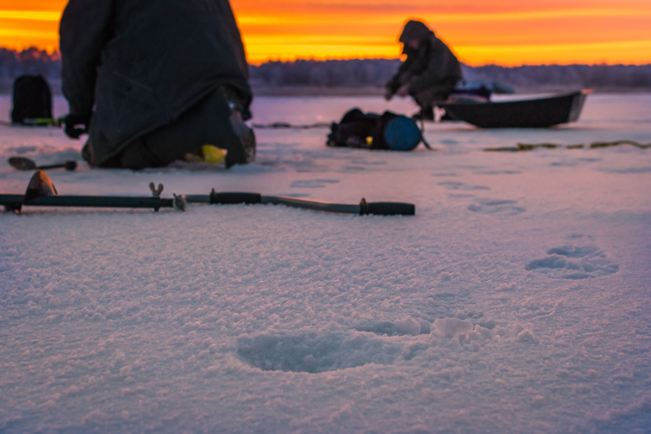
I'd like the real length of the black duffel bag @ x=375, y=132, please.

~1.7 ft

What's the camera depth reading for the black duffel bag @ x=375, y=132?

~15.0 ft

